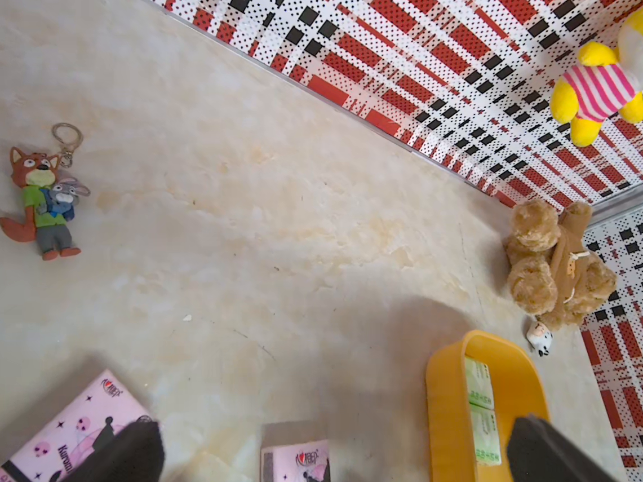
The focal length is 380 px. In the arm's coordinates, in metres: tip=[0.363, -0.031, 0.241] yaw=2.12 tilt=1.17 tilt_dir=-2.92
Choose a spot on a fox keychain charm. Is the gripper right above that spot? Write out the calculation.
Fox keychain charm: at (45, 195)
Spot straight below the gripper: (123, 474)
Gap right in the picture ~ -0.100 m
Gap up in the picture ~ 0.155 m
Picture right, in the arm's axes = (cos(yaw), sin(yaw)) = (cos(2.12), sin(2.12)) = (-0.522, 0.853)
Picture up, in the arm's axes = (-sin(yaw), cos(yaw)) = (-0.853, -0.522)
Move = gap right * picture right + gap up * picture up = -0.100 * (-0.522, 0.853) + 0.155 * (-0.853, -0.522) = (-0.080, -0.166) m
Target = tip + move = (0.363, -0.031) + (-0.080, -0.166) = (0.283, -0.197) m
Distance to move = sqrt((-0.080)**2 + (-0.166)**2) = 0.184 m
Lined up (within 0.02 m)? 0.184 >= 0.02, so no
